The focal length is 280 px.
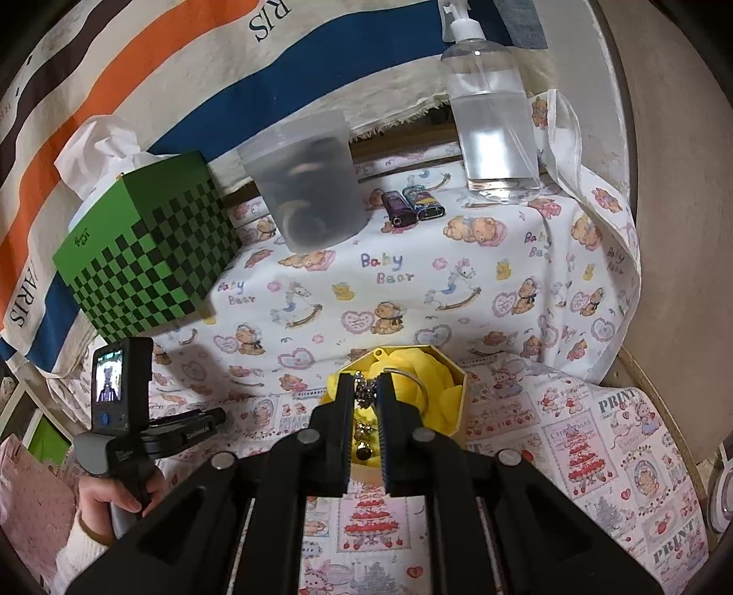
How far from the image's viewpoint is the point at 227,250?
27.4 centimetres

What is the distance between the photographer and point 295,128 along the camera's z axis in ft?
0.540

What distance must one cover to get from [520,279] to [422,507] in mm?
199

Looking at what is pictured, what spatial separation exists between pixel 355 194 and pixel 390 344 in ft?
0.448

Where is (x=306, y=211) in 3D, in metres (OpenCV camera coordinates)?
(-0.044, -0.075, 0.203)

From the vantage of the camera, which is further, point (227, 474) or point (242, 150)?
point (242, 150)

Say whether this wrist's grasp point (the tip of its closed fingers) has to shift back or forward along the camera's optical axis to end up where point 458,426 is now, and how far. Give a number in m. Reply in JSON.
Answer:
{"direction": "forward", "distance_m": 0.037}

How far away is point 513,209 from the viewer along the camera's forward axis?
184mm

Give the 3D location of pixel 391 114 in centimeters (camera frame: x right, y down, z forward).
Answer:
(2.4, -17.1, 20.4)

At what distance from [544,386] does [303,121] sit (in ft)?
0.972

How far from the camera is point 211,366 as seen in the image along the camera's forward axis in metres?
0.271

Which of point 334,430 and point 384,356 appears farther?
point 384,356

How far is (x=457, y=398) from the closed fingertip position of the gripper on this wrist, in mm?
92

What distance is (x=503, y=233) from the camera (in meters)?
0.187

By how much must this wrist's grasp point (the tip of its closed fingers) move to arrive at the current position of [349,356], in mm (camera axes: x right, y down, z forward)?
(-15, 9, 134)

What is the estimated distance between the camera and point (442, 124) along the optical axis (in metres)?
0.264

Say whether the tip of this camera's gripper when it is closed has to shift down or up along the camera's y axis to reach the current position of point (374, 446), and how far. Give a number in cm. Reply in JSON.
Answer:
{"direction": "down", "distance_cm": 7.3}

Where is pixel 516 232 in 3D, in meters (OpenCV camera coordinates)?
(0.116, -0.058, 0.186)

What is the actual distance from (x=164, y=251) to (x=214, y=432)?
164mm

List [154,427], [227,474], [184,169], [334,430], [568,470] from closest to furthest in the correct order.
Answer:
[227,474] → [334,430] → [568,470] → [154,427] → [184,169]

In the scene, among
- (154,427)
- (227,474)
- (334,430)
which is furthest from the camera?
(154,427)

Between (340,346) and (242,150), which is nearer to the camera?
(242,150)

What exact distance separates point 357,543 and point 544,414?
0.184m

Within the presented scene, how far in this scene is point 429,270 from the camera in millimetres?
203

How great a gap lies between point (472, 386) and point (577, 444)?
0.116 meters

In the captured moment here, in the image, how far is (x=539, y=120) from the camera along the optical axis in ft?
0.540

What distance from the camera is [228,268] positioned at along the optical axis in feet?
0.850
